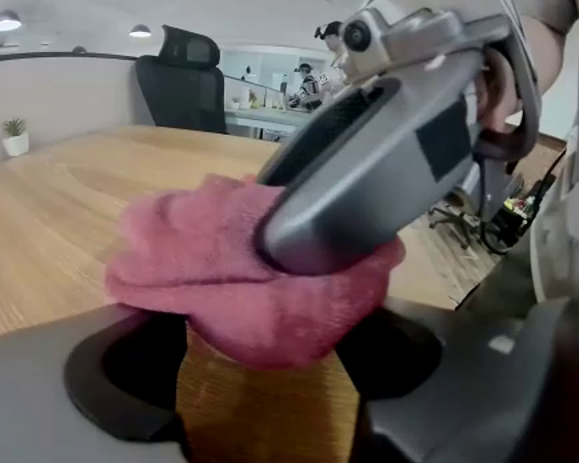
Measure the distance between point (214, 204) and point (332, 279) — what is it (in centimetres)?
5.5

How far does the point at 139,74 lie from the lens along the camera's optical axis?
45.5 centimetres

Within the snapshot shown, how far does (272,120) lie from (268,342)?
3.977ft

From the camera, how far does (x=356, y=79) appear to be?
11.2 centimetres

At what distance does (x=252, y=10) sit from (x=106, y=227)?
5746 millimetres

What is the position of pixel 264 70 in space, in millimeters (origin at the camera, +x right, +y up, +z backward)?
(-534, 4108, -4093)

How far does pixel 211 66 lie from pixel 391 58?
1.066 m

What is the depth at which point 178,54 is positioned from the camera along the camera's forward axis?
55.2 centimetres

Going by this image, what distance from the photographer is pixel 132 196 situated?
18.9 centimetres

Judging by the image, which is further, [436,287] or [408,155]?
[436,287]

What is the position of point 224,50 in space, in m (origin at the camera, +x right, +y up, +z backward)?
(-1.559, 4.637, -3.696)

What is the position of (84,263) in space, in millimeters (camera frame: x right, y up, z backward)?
(-152, -32, -108)

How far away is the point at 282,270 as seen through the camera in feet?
0.246

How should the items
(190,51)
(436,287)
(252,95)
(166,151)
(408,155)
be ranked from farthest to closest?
(252,95)
(190,51)
(166,151)
(436,287)
(408,155)

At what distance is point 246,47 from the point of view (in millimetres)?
3668

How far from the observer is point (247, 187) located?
0.081 m

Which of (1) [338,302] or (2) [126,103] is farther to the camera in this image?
(2) [126,103]

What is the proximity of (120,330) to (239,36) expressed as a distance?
5905 millimetres

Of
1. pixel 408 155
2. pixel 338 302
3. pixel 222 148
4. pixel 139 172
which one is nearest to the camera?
pixel 408 155

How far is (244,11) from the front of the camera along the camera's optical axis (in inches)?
113.55

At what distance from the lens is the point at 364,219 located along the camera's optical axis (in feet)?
0.211

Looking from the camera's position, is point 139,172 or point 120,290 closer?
point 120,290

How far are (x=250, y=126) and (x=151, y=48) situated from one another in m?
5.692
